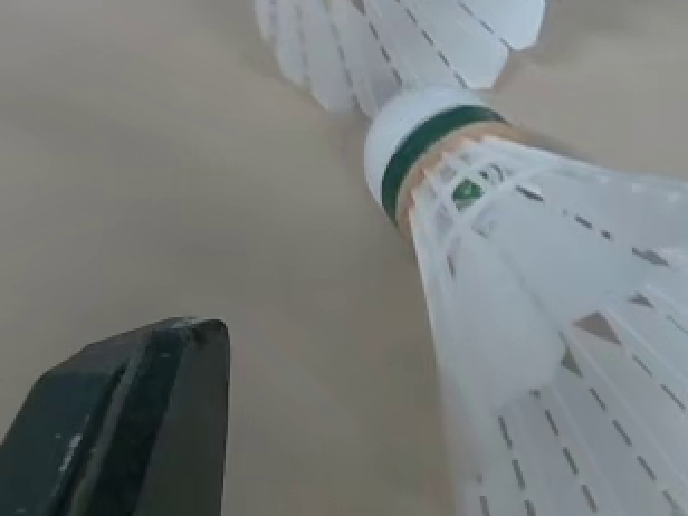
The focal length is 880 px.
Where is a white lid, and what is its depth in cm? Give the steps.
Pixel: (412, 106)
Edges: (365, 166), (455, 89)
Apparent size = sqrt((455 - 365)^2 + (166 - 89)^2) = 118 px
Actual size ≈ 2.0 cm
Distance from the camera = focal length * actual size / apparent size = 880 * 2.0 / 118 = 14.9 cm
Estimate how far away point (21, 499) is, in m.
0.061
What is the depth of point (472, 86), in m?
0.171
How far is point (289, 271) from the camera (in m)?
0.147
